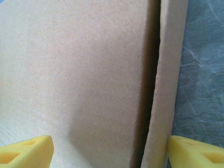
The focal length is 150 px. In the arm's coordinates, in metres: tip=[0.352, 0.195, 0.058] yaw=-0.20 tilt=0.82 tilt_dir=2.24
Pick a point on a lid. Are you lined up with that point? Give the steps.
Lid: pixel (75, 82)
Spot straight below the gripper: (110, 142)
Gap right in the picture ≈ -0.032 m
Gap up in the picture ≈ 0.041 m
Picture right, in the arm's axes = (cos(yaw), sin(yaw)) = (cos(-0.20), sin(-0.20)) = (0.980, -0.199)
Picture up, in the arm's axes = (-sin(yaw), cos(yaw)) = (0.199, 0.980)
Move = gap right × picture right + gap up × picture up = -0.032 × (0.980, -0.199) + 0.041 × (0.199, 0.980) = (-0.023, 0.047) m
New position = tip + move = (0.352, 0.195) + (-0.023, 0.047) = (0.329, 0.242) m
Distance to move = √((-0.023)² + 0.047²) = 0.052 m
Lined up (within 0.02 m)? 0.052 ≥ 0.02, so no
